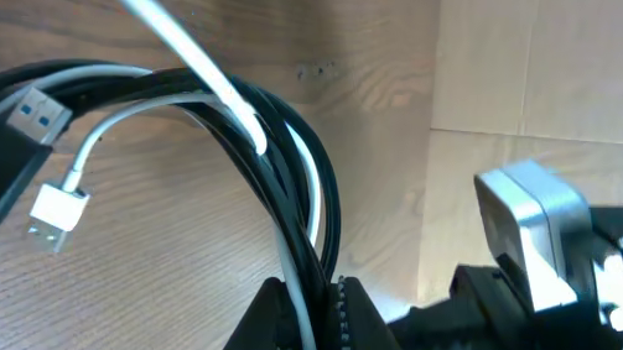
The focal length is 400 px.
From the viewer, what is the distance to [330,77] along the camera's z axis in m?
0.403

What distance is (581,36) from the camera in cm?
68.0

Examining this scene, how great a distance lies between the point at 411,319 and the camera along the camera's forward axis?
0.172 m

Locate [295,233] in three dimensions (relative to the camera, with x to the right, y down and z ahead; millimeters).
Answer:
(-3, 12, 87)

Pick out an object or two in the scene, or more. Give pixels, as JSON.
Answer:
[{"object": "cables", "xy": [299, 196]}]

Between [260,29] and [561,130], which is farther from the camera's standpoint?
[561,130]

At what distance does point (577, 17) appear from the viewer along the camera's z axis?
678mm

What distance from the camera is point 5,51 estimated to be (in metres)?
0.155

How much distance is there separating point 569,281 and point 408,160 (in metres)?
0.595

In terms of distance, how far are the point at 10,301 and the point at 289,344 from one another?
0.156 metres

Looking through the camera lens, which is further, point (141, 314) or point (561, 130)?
point (561, 130)

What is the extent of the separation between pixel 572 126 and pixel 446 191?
0.260 metres

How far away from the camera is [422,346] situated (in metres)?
0.159

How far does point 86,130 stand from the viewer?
0.189 metres

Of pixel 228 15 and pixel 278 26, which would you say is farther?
pixel 278 26

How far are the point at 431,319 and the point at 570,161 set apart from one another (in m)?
0.707

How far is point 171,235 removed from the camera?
0.246 metres

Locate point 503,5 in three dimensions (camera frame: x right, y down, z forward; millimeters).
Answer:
(356, -315, 729)
